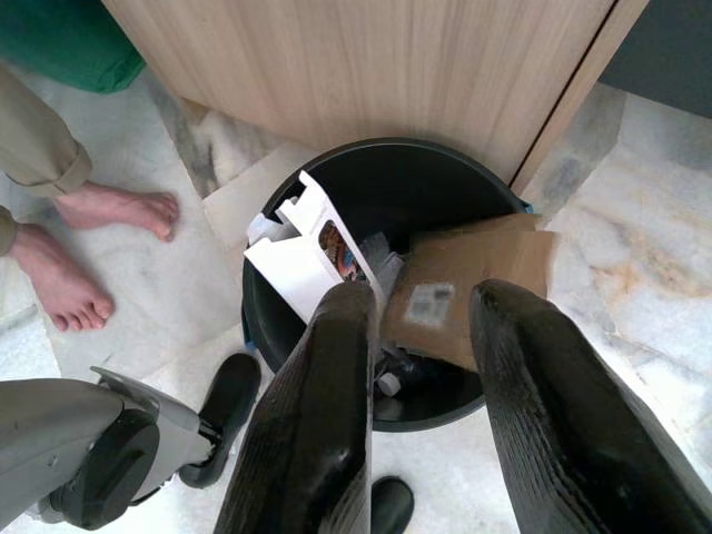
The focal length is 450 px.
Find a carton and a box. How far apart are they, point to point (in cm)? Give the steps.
Carton: at (299, 250), depth ≈ 48.1 cm
Box: at (463, 283), depth ≈ 49.6 cm
Difference in the image plane ≈ 18.1 cm
Depth difference = 49.6 − 48.1 = 1.5 cm
Distance = √(difference in the image plane² + depth difference²) = √(18.1² + 1.5²) = 18.2 cm
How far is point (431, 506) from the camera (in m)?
0.639
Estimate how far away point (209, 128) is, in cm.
84.3
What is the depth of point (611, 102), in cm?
80.5
